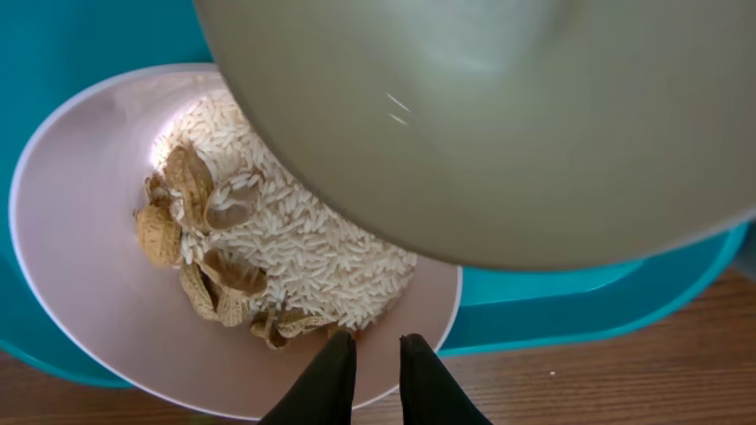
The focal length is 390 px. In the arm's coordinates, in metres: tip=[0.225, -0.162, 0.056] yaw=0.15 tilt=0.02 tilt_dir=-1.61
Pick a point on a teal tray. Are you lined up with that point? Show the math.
Teal tray: at (75, 41)
Going straight down, the gripper lands at: (377, 261)
Gap right in the image ≈ -0.096 m
Gap up in the image ≈ 0.066 m
Image right, in the arm's axes = (cos(yaw), sin(yaw)) = (cos(0.15), sin(0.15)) = (0.989, 0.149)
Image up, in the arm's axes = (-sin(yaw), cos(yaw)) = (-0.149, 0.989)
Move = gap right * image right + gap up * image up = -0.096 * (0.989, 0.149) + 0.066 * (-0.149, 0.989) = (-0.105, 0.051) m
Goal = tip + move = (0.225, -0.162) + (-0.105, 0.051) = (0.120, -0.111) m
Distance to move = sqrt((-0.105)^2 + 0.051^2) = 0.117 m
Lined up (within 0.02 m)? 0.117 >= 0.02, so no
